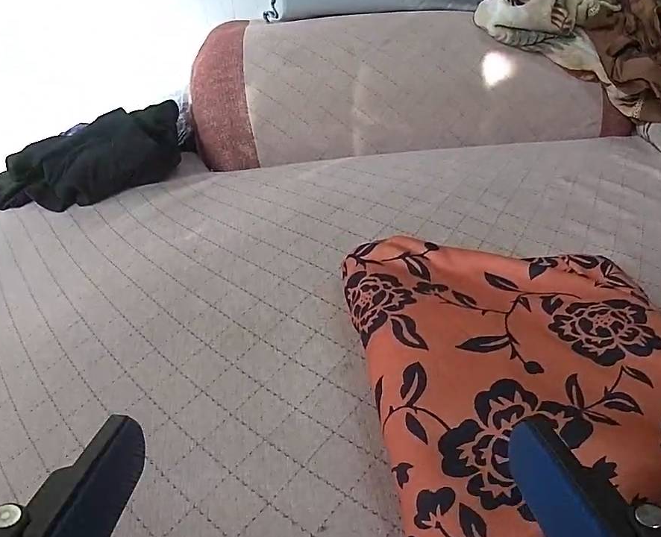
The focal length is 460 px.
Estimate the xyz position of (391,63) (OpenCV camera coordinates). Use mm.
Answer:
(90, -300, 625)

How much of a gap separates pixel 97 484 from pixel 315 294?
12.53 inches

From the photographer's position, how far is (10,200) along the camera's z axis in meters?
0.62

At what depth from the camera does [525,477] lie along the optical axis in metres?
0.10

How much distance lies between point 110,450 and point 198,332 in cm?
28.4

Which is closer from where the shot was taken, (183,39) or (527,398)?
(527,398)

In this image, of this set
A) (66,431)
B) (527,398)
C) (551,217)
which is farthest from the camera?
(551,217)

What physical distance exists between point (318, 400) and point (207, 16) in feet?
2.54

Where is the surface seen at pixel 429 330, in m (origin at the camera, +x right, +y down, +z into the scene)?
(0.058, 0.036, 0.265)

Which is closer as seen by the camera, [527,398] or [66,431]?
[527,398]

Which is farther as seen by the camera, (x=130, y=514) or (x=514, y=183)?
(x=514, y=183)

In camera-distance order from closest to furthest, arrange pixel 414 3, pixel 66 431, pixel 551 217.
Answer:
pixel 66 431 < pixel 551 217 < pixel 414 3

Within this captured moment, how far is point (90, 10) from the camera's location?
28.56 inches

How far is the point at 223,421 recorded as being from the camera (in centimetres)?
28.9

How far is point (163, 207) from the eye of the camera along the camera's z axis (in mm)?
556

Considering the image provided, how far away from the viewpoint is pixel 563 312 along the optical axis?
27.4 centimetres

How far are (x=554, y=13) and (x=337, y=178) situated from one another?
1.495 feet

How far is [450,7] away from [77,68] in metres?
0.74

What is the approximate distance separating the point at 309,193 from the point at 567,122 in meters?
0.45

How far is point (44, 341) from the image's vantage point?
361mm

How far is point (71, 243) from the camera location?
50.5 cm

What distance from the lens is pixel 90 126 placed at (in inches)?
24.23

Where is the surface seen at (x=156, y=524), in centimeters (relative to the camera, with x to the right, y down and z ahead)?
(-10.1, 14.8, 22.4)
